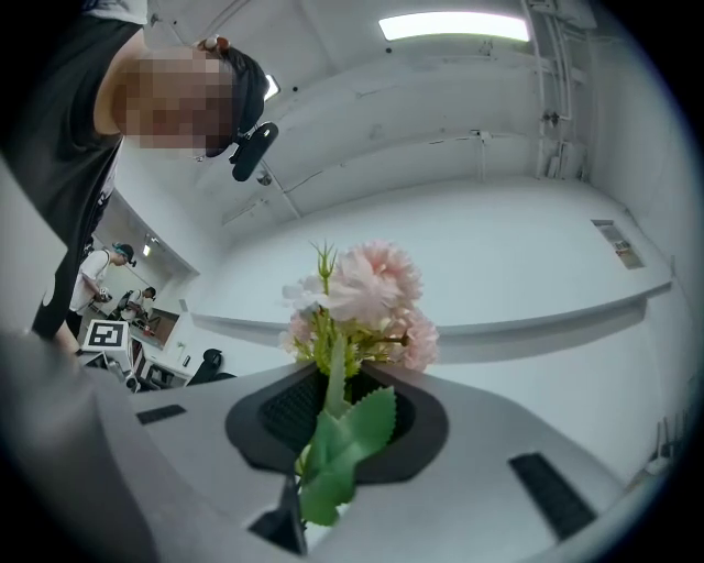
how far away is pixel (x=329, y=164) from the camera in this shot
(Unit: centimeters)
164
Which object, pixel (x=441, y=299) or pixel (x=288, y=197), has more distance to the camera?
pixel (x=288, y=197)
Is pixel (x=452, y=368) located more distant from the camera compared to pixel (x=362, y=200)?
no
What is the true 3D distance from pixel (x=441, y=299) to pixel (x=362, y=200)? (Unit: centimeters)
144
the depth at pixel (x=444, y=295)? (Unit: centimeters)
81
